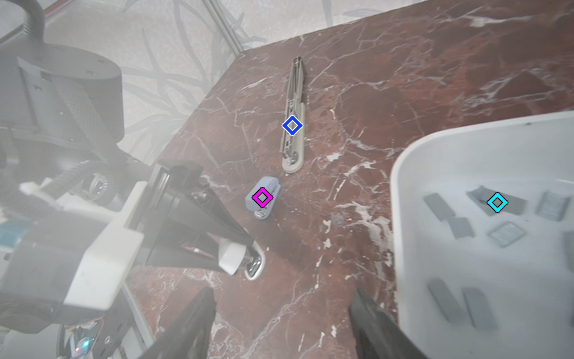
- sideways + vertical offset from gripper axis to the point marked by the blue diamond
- Approximately 25 millimeters right and 13 millimeters up.
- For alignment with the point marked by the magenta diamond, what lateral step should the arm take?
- 21 millimeters left, more or less.
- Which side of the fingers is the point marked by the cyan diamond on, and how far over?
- Should be 200 millimeters right.
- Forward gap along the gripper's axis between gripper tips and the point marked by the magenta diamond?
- About 188 millimeters along the axis.
